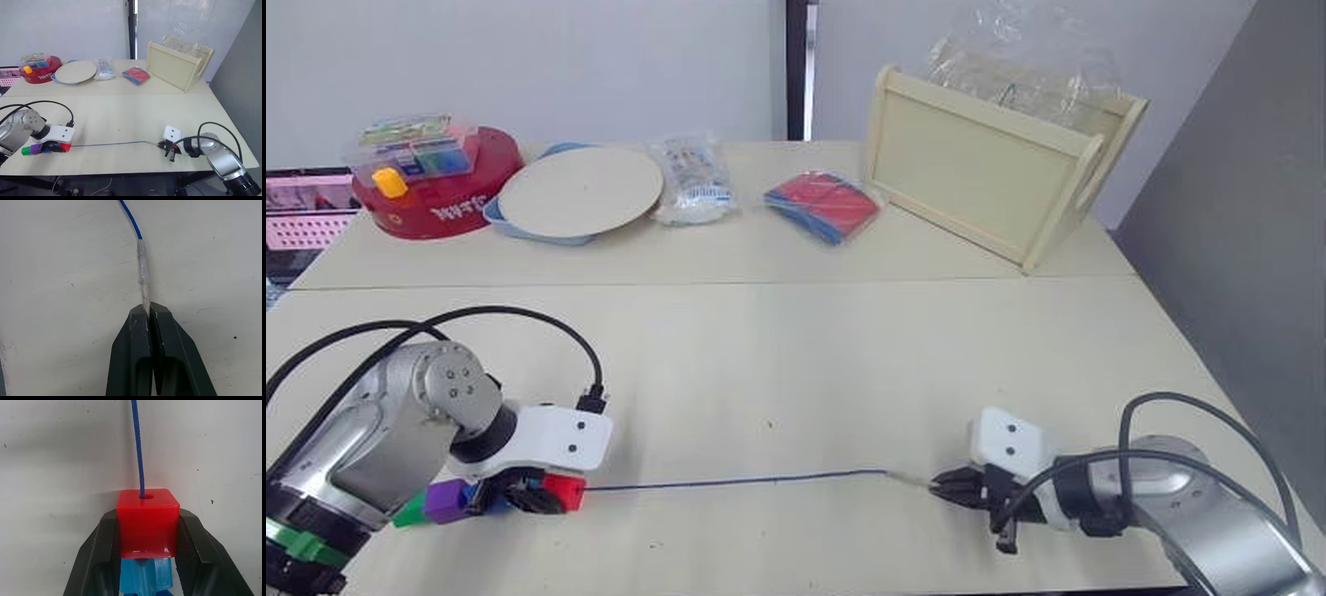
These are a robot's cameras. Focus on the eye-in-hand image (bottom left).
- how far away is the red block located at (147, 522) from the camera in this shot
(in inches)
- roughly 3 in
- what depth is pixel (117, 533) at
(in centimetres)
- roughly 7 cm
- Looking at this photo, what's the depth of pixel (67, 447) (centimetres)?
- roughly 9 cm
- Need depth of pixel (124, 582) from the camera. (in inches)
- roughly 4 in
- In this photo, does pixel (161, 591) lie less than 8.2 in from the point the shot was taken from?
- yes
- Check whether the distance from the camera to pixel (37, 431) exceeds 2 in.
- yes
